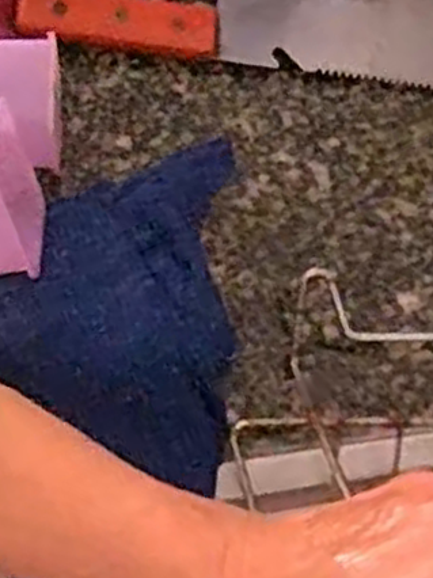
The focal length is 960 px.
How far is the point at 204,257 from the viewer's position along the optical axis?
45.8 centimetres

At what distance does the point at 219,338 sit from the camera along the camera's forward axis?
0.455 meters

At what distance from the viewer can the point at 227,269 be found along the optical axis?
463 mm

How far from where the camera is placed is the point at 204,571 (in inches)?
12.09

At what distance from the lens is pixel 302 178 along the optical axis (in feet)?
1.566

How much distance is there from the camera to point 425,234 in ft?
1.577

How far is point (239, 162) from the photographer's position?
1.553ft

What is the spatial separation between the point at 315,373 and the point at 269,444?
0.039 meters

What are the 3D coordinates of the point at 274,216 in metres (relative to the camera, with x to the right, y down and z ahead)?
(0.028, -0.036, 0.473)

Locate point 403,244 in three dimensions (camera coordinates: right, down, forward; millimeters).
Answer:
(90, -22, 479)

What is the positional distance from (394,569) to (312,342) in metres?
0.187

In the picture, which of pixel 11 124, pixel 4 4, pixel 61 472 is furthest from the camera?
pixel 4 4

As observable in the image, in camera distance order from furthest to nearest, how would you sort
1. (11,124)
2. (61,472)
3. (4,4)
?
(4,4) → (11,124) → (61,472)

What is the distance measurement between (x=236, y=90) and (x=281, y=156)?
4.1 centimetres

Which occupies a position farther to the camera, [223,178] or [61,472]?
[223,178]

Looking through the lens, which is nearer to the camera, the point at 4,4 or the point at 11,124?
the point at 11,124

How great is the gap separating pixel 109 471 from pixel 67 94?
218 millimetres

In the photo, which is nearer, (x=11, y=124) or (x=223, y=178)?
(x=11, y=124)

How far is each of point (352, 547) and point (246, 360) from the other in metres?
0.169

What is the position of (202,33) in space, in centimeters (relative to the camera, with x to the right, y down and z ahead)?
(-0.6, -12.8, 47.2)

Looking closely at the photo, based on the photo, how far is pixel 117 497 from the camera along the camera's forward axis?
1.017 ft

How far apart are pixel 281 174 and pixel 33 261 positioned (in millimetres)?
139

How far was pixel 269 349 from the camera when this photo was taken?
46.3 centimetres
